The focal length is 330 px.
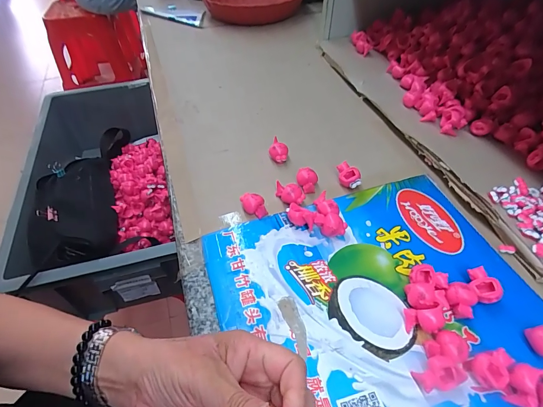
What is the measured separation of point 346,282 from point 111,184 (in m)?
0.47

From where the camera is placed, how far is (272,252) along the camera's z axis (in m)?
0.36

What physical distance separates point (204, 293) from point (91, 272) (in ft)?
0.70

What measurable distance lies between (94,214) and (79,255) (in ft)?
0.25

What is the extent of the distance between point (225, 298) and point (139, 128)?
0.62 metres

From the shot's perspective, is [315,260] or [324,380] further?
[315,260]

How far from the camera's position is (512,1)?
0.54m

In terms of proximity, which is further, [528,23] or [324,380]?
[528,23]

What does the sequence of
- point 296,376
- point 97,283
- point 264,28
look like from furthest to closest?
point 264,28, point 97,283, point 296,376

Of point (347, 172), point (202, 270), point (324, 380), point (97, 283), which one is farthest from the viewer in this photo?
point (97, 283)

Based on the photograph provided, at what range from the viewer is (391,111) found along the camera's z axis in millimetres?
504

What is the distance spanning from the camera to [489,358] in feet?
0.92

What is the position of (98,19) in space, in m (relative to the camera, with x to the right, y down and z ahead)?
(-0.733, -0.778, 1.336)

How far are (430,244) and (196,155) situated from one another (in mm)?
323

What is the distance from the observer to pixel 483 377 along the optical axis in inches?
10.68

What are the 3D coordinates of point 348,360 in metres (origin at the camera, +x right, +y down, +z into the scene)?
(0.066, 0.136, 0.292)

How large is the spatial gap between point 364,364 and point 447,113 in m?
0.35

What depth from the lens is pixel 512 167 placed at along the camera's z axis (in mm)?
423

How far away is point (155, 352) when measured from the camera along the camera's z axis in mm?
228

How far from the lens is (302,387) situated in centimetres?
20.8

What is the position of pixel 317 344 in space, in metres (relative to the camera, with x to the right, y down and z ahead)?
(0.040, 0.126, 0.298)

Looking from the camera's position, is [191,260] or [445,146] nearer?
[191,260]

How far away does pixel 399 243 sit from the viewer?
1.217ft
